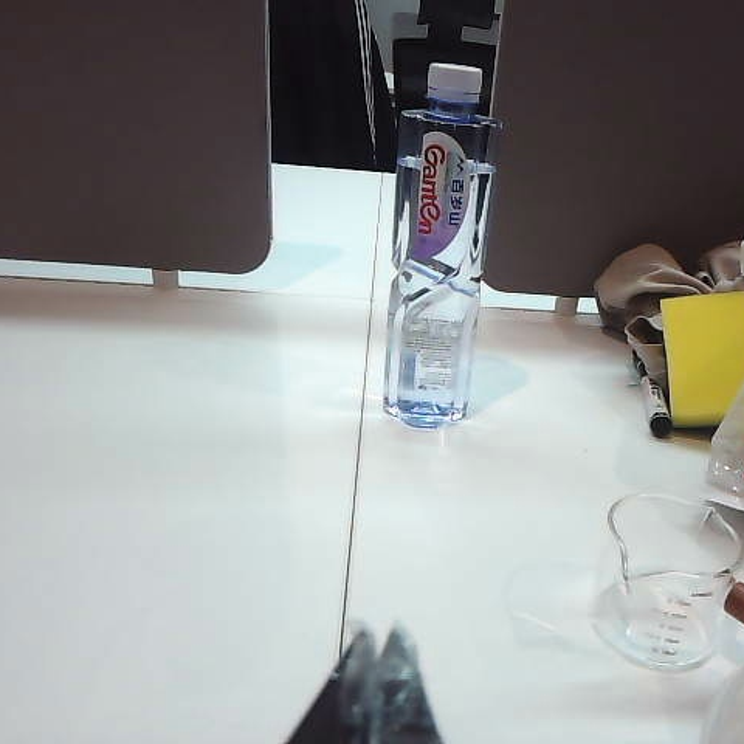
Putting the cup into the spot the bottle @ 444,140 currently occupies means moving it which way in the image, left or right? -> left
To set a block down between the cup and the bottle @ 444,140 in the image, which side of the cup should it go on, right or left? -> left
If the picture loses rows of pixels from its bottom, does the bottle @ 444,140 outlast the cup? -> yes
